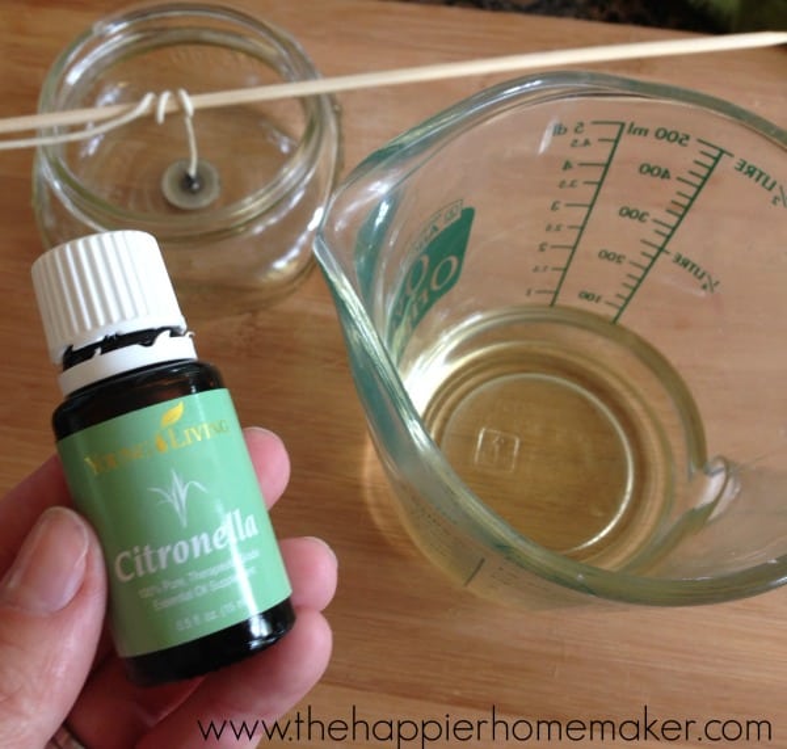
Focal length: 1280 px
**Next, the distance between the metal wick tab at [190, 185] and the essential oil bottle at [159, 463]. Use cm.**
Approx. 11.3 centimetres

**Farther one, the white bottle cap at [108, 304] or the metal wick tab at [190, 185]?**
The metal wick tab

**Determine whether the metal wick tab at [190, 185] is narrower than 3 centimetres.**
Yes

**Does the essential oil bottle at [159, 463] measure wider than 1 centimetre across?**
Yes

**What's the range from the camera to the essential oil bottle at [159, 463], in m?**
Approx. 0.204 metres

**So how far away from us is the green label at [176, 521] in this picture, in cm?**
Approx. 20.6 centimetres

